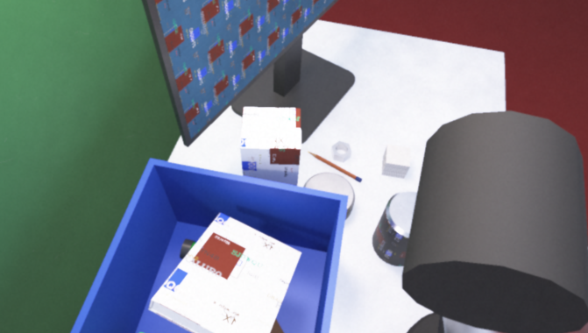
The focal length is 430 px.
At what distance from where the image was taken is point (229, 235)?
541mm

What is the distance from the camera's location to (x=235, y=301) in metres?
0.46

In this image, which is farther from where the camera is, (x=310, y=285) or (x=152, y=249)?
(x=310, y=285)

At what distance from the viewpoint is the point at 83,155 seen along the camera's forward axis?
0.72 metres

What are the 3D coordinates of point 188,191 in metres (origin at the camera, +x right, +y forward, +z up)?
(-0.147, 0.595, -0.035)

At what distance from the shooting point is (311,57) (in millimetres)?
899

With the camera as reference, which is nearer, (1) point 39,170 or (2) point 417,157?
(1) point 39,170

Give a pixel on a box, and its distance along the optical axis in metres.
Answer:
[271, 144], 0.537 metres

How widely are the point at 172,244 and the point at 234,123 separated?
0.855 ft

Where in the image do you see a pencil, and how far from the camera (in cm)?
(336, 167), 75.5 cm

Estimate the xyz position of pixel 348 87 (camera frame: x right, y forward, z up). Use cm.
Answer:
(10.6, 85.7, 15.6)

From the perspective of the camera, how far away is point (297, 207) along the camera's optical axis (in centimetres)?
57.1

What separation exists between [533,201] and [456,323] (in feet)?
0.55

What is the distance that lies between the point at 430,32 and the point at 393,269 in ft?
6.63

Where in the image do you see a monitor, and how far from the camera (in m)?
[244,29], 0.576 m

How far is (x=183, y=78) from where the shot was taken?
51.4cm

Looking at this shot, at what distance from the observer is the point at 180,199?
62.1cm

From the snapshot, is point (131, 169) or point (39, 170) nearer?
point (39, 170)

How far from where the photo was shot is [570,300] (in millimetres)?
234

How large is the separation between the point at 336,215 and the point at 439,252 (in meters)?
0.32
